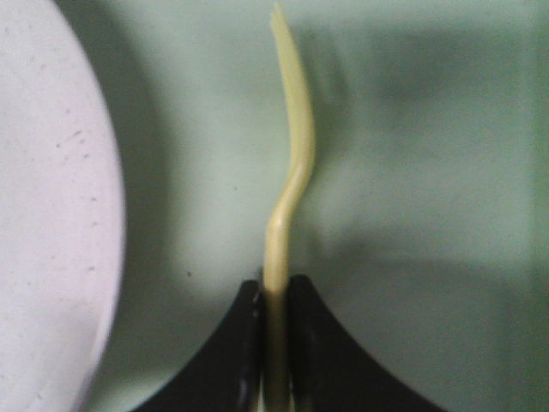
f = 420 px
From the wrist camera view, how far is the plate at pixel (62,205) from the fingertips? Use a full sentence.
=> The Euclidean distance from the gripper fingertips to the plate at pixel (62,205) is 7.3 cm.
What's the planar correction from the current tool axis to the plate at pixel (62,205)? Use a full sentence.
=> To line the gripper up with the plate at pixel (62,205) in its own frame, it should move 6.6 cm left and 2.3 cm up.
